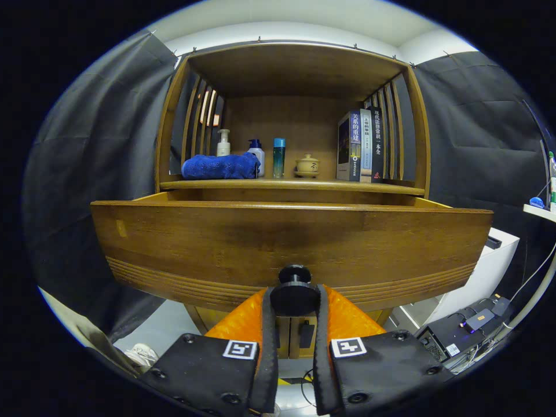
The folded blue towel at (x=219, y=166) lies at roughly 393 mm from the camera.
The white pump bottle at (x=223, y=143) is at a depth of 583 mm.
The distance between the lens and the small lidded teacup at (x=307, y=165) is 589 mm.
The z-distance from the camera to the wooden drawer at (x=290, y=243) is 157 mm.
